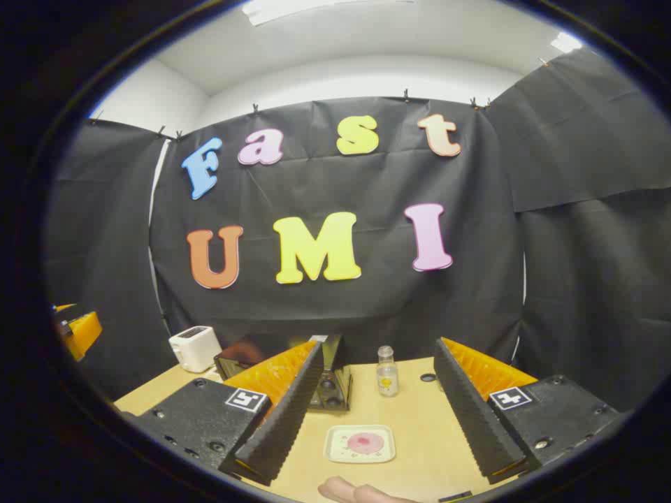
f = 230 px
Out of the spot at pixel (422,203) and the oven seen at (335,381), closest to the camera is the oven seen at (335,381).
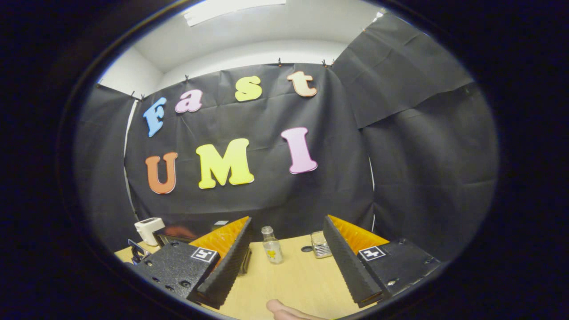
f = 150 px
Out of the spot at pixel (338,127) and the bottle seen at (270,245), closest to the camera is the bottle seen at (270,245).
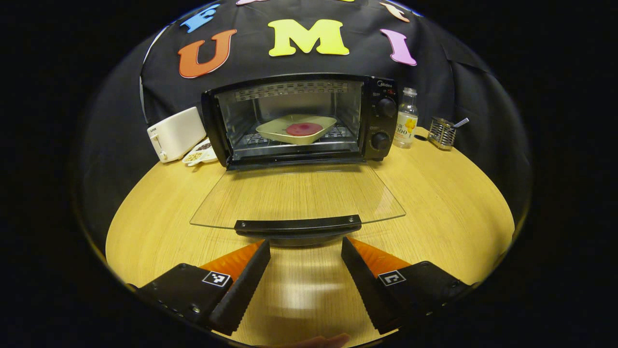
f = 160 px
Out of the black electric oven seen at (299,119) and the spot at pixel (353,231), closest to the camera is the spot at pixel (353,231).
